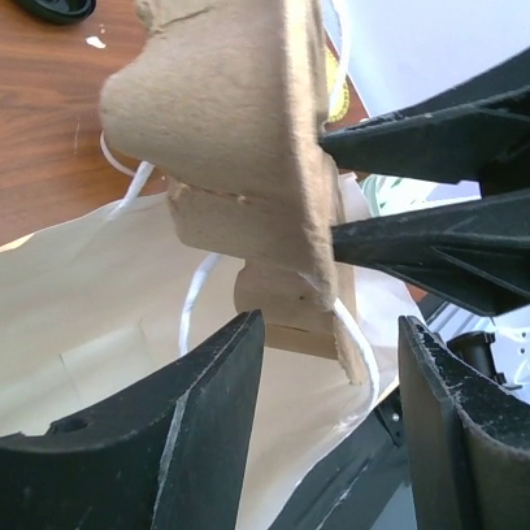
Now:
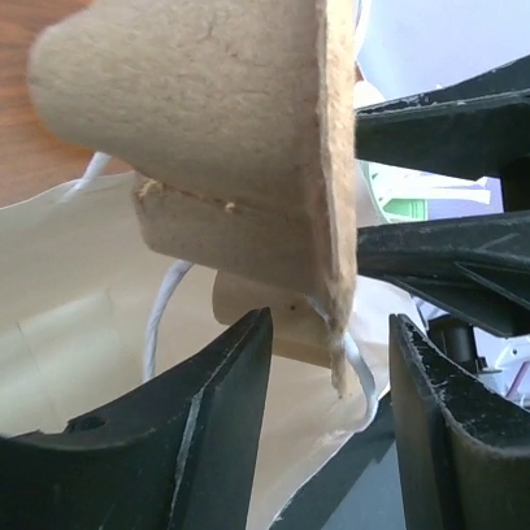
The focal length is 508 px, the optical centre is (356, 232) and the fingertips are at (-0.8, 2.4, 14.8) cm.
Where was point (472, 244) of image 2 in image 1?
[441, 228]
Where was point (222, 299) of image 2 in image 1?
[242, 298]
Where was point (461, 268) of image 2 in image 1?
[438, 252]
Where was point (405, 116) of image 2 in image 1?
[384, 130]
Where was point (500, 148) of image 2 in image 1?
[470, 153]
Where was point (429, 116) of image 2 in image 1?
[403, 128]
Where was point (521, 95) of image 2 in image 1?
[477, 105]
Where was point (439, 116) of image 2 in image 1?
[411, 128]
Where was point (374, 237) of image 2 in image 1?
[362, 228]
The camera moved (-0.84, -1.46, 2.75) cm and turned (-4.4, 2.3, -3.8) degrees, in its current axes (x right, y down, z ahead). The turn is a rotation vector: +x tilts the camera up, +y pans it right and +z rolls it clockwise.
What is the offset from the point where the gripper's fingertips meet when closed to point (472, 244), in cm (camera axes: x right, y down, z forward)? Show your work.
Match in image 1: (441, 228)
Lens distortion: small
Corrected for the turn = (441, 228) rotated by (4.4, -2.3, 3.8) degrees = (422, 194)
Shift in x = 422 - 472 = -50 px
Pixels from centre = 422 - 356 = 66 px
Depth = (focal length × move right - pixels from centre × move ahead) / shift = (508 × (-0.84) - 66 × 2.75) / (-50) = (-426.72 - 181.5) / (-50) = -608.22 / (-50) = 12.2 cm
Right of the camera = (x - centre x) × depth / focal length = (472 - 356) × 12.2 / 508 = 2.8 cm
Down from the camera = (y - centre y) × depth / focal length = (244 - 232) × 12.2 / 508 = 0.3 cm
From the fingertips = (right, down, depth) - fingertips = (2.8, 0.3, 12.2) - (-0.8, 2.4, 14.8) = (3.6, -2.1, -2.6) cm
If I closed now, would that point be between the fingertips? no
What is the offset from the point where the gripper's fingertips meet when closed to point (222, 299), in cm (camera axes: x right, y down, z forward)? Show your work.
Match in image 1: (242, 298)
Lens distortion: small
Corrected for the turn = (242, 298) rotated by (4.4, -2.3, 3.8) degrees = (218, 251)
Shift in y = 251 - 299 = -48 px
Pixels from centre = 251 - 232 = 19 px
Depth = (focal length × move down - pixels from centre × move ahead) / shift = (508 × (-1.46) - 19 × 2.75) / (-48) = (-741.68 - 52.25) / (-48) = -793.93 / (-48) = 16.5 cm
Right of the camera = (x - centre x) × depth / focal length = (222 - 356) × 16.5 / 508 = -4.4 cm
Down from the camera = (y - centre y) × depth / focal length = (299 - 232) × 16.5 / 508 = 2.2 cm
From the fingertips = (right, down, depth) - fingertips = (-4.4, 2.2, 16.5) - (-0.8, 2.4, 14.8) = (-3.6, -0.2, 1.7) cm
If I closed now, would that point be between the fingertips? maybe
